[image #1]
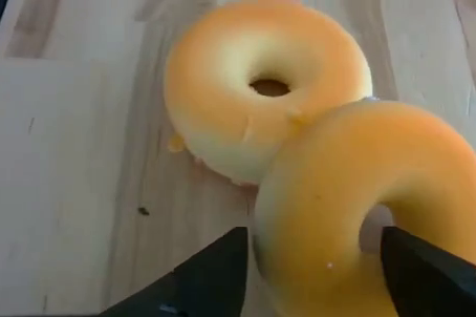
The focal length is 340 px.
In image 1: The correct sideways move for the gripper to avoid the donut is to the left.
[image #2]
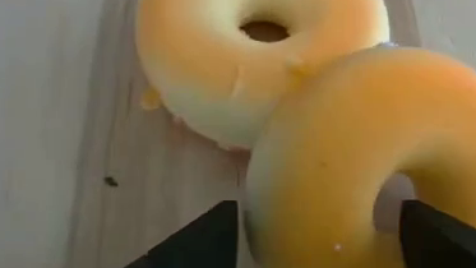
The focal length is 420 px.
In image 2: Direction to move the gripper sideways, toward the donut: right.
